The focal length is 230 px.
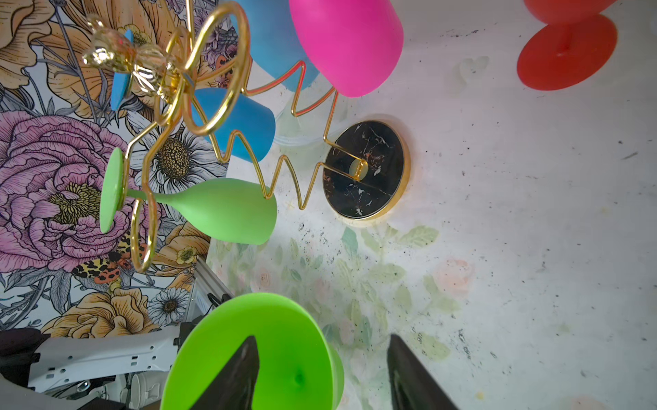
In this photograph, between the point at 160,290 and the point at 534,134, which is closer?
the point at 534,134

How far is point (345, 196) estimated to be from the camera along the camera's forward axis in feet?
1.29

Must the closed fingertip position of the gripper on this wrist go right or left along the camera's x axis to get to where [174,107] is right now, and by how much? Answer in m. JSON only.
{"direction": "left", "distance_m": 0.099}

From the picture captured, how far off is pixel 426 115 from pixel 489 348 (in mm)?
293

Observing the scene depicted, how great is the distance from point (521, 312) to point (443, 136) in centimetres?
21.9

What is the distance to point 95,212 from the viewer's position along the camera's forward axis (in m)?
0.56

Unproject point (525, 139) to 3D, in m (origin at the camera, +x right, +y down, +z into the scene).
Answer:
(0.234, -0.084, 0.263)

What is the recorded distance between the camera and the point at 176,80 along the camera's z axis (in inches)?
6.39

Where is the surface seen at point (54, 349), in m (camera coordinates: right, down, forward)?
(-0.434, 0.200, 0.370)

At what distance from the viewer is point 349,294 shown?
1.286 ft

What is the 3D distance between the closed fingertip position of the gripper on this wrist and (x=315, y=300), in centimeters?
35.8

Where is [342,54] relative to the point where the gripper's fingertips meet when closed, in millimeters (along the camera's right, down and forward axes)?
(19, -179, 99)

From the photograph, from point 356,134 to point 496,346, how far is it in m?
0.33

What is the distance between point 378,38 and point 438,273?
26.4 cm

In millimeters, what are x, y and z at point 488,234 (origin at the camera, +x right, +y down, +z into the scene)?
(202, 20, 277)

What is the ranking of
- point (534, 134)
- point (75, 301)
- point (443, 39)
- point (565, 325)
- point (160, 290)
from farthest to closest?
point (160, 290) → point (75, 301) → point (443, 39) → point (534, 134) → point (565, 325)

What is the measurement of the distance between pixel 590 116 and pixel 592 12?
0.10 metres

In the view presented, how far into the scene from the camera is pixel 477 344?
0.28 m

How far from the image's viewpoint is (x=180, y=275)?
0.75 meters

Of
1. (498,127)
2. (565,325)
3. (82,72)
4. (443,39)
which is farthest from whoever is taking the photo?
(82,72)

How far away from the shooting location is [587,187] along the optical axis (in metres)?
0.23

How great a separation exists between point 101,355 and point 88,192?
1.183ft

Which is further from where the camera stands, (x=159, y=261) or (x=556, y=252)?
(x=159, y=261)

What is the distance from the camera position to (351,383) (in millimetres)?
375

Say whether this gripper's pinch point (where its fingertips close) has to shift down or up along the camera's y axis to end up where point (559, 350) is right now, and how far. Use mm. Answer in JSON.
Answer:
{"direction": "down", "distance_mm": 75}

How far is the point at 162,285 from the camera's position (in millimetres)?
721

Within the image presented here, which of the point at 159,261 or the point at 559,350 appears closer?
the point at 559,350
